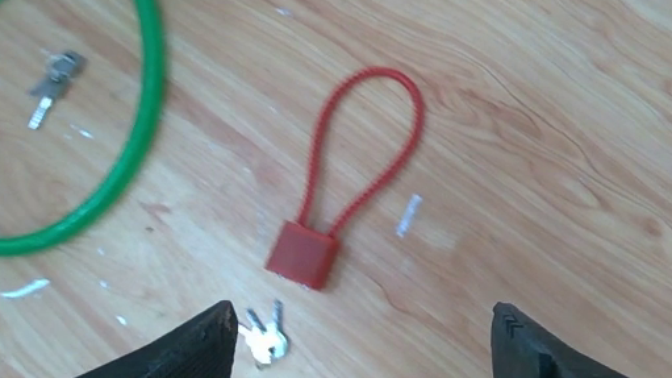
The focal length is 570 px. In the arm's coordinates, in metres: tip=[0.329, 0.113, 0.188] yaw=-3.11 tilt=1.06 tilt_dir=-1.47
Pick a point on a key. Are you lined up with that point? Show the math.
Key: pixel (66, 62)
Going straight down, the gripper lands at: (418, 336)
Error right in the image ≈ -0.231 m
Error up in the image ≈ 0.179 m
Image right, in the arm's axes = (cos(yaw), sin(yaw)) = (cos(-3.11), sin(-3.11)) = (-1.000, -0.032)
Image up, in the arm's axes = (-sin(yaw), cos(yaw)) = (0.032, -1.000)
Move = error right × image right + error up × image up = -0.231 × (-1.000, -0.032) + 0.179 × (0.032, -1.000) = (0.237, -0.172) m
Target = tip + move = (0.329, 0.113) + (0.237, -0.172) = (0.566, -0.059) m
Distance to move = √(0.237² + (-0.172)²) = 0.293 m
Lined up (within 0.02 m)? 0.293 ≥ 0.02, so no
